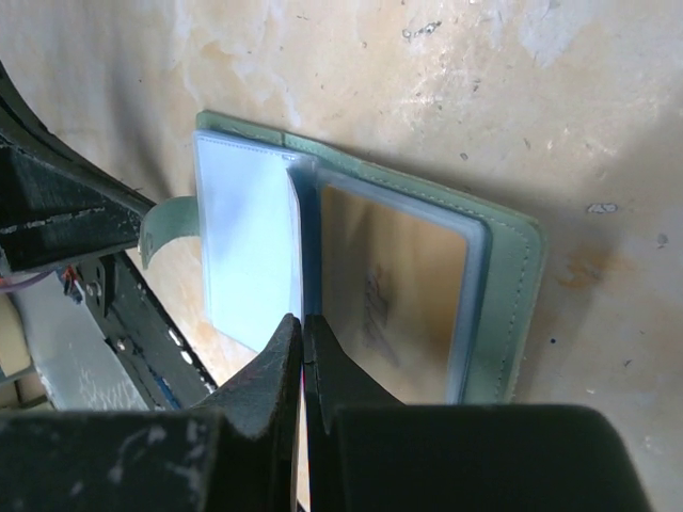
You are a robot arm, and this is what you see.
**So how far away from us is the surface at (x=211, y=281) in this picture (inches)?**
8 inches

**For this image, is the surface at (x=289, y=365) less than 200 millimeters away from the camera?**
yes

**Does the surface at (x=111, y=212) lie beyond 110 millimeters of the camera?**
yes

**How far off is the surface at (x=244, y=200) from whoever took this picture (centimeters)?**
18 centimeters

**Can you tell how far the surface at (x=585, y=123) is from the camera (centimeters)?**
10 centimeters

